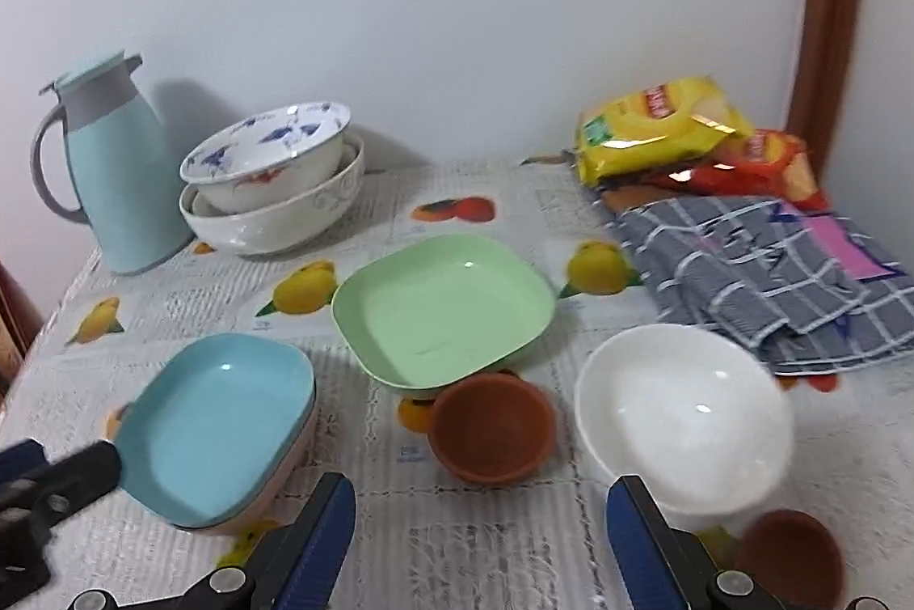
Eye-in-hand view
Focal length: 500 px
Which one is closer up, the green plate located at (442, 310) or the small brown bowl located at (490, 424)? Reply in plain English.
Answer:
The small brown bowl, it seems.
Which one is closer up, the white bowl located at (680, 415) or the pale blue jug? Reply in plain English.
Answer:
The white bowl, it seems.
How broad is the small brown bowl located at (490, 424)? Reply in plain English.
Answer:
The small brown bowl located at (490, 424): about 0.073 metres.
From the camera, how far is the blue square plate located at (221, 428)? Reply in plain English.
Answer:
0.302 metres.
